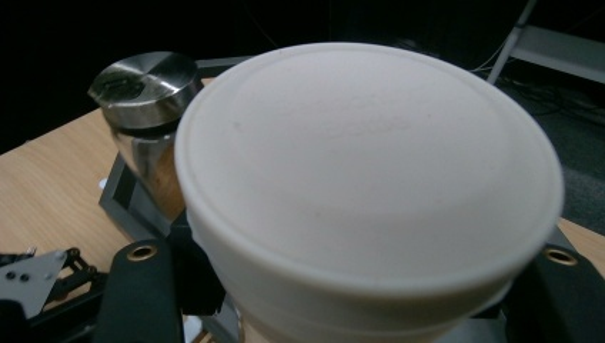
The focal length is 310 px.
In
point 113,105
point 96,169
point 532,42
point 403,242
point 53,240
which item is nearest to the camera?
point 403,242

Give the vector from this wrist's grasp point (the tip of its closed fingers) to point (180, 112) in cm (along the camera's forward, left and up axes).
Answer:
(3.9, 6.8, 3.8)

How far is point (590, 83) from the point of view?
1.62m

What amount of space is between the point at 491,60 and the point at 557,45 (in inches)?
12.31

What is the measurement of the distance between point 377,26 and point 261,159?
218.9 cm

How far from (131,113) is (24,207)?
0.35 metres

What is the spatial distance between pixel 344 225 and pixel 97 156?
1.570 ft

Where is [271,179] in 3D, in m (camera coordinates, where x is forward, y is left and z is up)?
(0.060, 0.006, -0.001)

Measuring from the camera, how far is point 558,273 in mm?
65

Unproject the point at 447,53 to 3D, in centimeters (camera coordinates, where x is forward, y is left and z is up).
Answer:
(183.5, -87.1, 70.8)

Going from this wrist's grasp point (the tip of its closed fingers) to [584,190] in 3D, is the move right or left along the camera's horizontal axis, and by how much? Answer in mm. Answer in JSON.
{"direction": "right", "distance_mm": 1174}

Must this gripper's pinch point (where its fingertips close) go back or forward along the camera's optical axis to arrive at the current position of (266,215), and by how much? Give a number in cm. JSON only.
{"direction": "back", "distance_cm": 5.7}

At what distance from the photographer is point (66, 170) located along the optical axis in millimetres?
411

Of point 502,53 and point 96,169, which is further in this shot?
point 502,53

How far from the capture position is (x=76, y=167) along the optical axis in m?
0.42

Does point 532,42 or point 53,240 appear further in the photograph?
point 532,42

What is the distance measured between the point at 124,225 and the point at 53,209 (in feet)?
0.82

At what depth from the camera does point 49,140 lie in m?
0.46

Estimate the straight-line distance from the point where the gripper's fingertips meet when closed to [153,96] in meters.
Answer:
0.09

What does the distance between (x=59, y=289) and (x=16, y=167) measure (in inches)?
10.79

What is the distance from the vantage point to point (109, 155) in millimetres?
435

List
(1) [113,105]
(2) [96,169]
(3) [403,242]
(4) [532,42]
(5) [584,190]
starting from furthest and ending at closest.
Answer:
(4) [532,42] > (5) [584,190] > (2) [96,169] > (1) [113,105] > (3) [403,242]

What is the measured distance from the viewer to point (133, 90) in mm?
145

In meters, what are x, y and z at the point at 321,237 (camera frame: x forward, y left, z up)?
(0.053, -0.003, -0.011)

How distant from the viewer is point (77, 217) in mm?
359

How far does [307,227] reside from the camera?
0.05 meters

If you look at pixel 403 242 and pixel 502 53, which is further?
pixel 502 53
